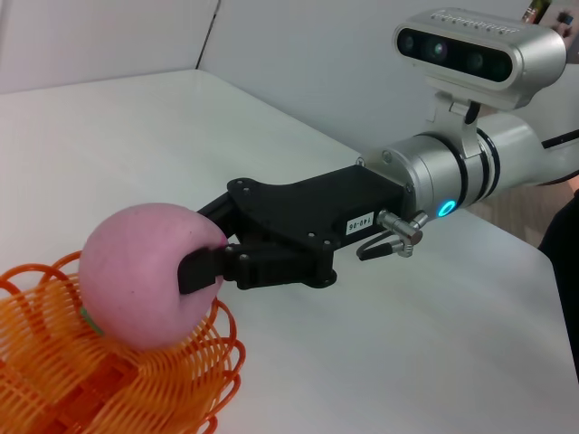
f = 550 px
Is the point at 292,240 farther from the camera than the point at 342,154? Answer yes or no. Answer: no
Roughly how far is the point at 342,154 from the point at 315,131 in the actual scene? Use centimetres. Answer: Straight line: 6 cm.
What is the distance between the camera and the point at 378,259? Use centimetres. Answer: 54 cm from the camera.
